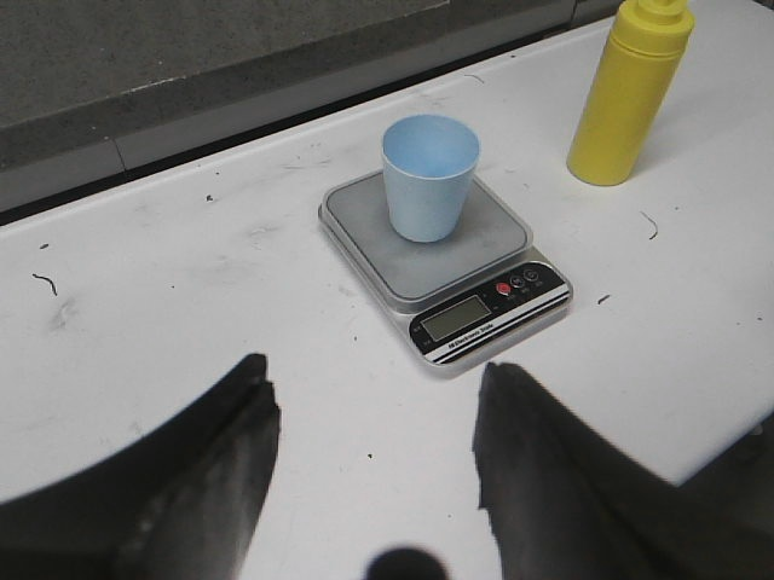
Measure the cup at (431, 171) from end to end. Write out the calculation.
Actual span ≈ 9.9 cm
Edge pixels: (431, 115), (431, 241)
Span in the image = 241 − 115 = 126 px
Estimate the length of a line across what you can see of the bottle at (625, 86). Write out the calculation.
Actual span ≈ 6.1 cm
Edge pixels: (595, 76), (661, 100)
Span in the image = √((661 − 595)² + (100 − 76)²) = 70 px
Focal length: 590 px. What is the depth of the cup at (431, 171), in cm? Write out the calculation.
Distance = focal length × actual span ÷ span in the image = 590 × 9.9 ÷ 126 = 46.4 cm
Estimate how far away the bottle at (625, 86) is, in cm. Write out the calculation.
Distance = focal length × actual span ÷ span in the image = 590 × 6.1 ÷ 70 = 51.4 cm
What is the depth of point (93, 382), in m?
0.445
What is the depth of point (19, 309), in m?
0.487
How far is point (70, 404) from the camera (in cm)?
43.4
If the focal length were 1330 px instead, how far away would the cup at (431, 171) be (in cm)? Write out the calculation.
Distance = focal length × actual span ÷ span in the image = 1330 × 9.9 ÷ 126 = 104.5 cm
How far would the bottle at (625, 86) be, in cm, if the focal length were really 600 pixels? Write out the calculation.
Distance = focal length × actual span ÷ span in the image = 600 × 6.1 ÷ 70 = 52.3 cm
